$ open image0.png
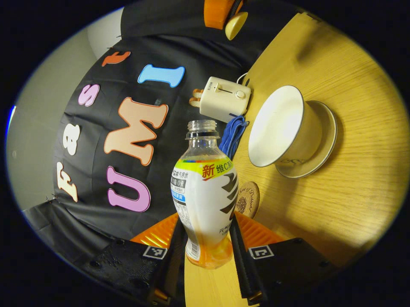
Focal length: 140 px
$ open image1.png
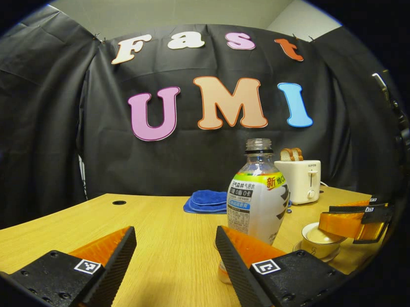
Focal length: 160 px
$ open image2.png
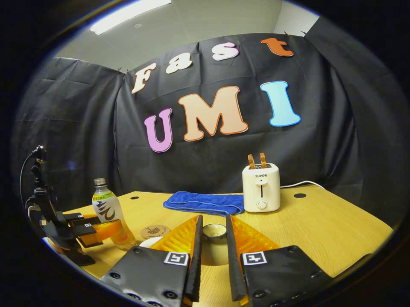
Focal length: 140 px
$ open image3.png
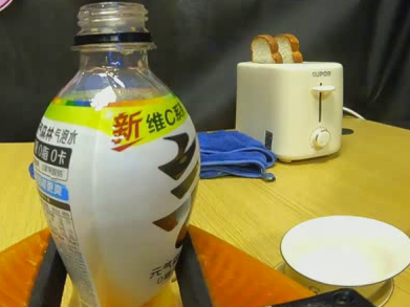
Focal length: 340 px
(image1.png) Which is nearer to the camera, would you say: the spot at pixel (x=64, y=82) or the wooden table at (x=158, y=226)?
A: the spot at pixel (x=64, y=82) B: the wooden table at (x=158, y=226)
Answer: B
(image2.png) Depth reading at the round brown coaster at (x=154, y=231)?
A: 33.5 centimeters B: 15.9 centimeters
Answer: A
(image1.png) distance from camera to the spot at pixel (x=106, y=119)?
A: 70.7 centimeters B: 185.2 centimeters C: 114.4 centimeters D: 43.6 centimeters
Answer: A
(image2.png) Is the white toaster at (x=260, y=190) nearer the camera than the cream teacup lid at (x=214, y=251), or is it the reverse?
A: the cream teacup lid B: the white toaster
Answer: A
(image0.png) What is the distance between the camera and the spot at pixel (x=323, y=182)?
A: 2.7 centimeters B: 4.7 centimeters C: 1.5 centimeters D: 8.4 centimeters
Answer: D
